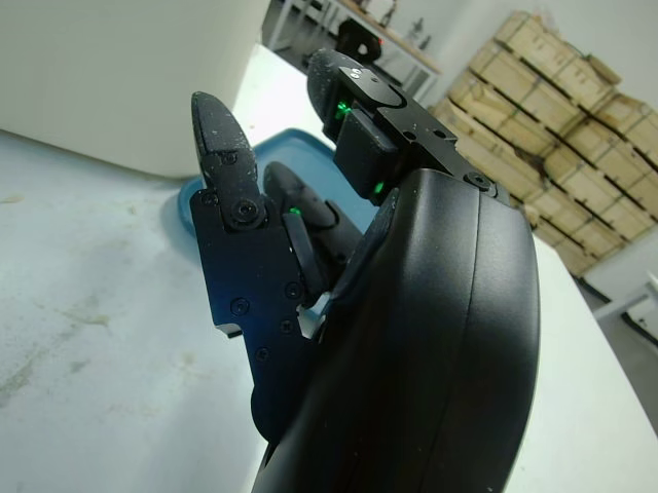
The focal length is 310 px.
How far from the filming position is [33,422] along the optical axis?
0.112 metres

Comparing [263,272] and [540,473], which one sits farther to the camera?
[540,473]

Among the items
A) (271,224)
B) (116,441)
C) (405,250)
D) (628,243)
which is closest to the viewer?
(405,250)

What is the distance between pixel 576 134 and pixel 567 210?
2.170ft

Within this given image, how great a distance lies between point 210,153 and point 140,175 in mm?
155

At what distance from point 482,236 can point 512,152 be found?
3157mm

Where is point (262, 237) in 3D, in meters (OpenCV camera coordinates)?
(-0.015, -0.001, 0.082)

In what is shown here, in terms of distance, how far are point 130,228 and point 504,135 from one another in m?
3.254

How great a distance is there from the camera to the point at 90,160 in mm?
199

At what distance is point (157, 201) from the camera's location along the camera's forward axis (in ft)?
0.679

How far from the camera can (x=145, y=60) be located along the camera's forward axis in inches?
6.34

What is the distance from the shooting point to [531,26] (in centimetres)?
246.3

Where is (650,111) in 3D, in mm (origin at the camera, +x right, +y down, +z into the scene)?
(2473, -982, 2210)

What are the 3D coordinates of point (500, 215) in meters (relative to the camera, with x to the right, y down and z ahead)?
(0.043, -0.007, 0.074)

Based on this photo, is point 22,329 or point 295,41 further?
point 295,41

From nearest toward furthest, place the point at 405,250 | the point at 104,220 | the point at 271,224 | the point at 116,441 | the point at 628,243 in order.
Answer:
the point at 405,250 < the point at 271,224 < the point at 116,441 < the point at 104,220 < the point at 628,243

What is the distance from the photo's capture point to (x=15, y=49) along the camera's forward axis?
0.145 metres

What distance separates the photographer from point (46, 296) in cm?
14.0

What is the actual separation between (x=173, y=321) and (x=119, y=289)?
0.032 metres

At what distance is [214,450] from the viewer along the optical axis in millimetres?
137

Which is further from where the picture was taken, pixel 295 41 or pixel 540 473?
pixel 295 41

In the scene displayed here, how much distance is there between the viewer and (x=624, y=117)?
2354 millimetres

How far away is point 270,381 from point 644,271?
380.4cm
